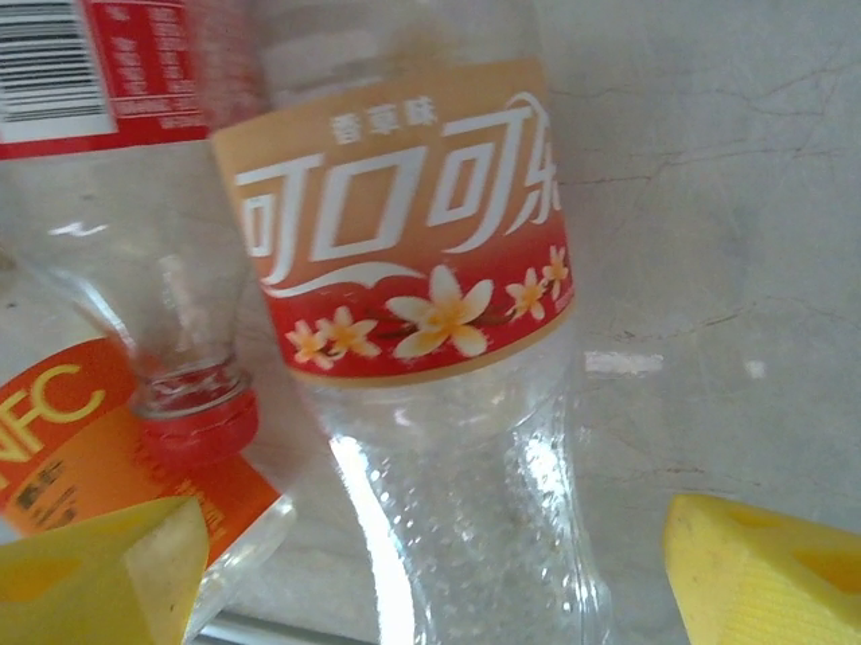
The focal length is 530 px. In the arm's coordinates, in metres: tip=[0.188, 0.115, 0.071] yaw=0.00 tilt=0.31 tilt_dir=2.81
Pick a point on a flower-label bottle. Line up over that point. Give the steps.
Flower-label bottle: at (417, 269)
Where the gripper would land: (494, 373)
Gap right in the image ≈ -0.003 m
Gap up in the image ≈ 0.045 m
Image right, in the arm's axes = (cos(yaw), sin(yaw)) = (cos(0.00), sin(0.00)) = (1.000, 0.000)
Image up, in the arm's axes = (-sin(yaw), cos(yaw)) = (0.000, 1.000)
Move = gap right × image right + gap up × image up = -0.003 × (1.000, 0.000) + 0.045 × (0.000, 1.000) = (-0.003, 0.045) m
Target = tip + move = (0.188, 0.115) + (-0.003, 0.045) = (0.185, 0.160) m
Length of the move = √((-0.003)² + 0.045²) = 0.045 m
Lined up before the move (within 0.02 m)? 0.045 ≥ 0.02, so no
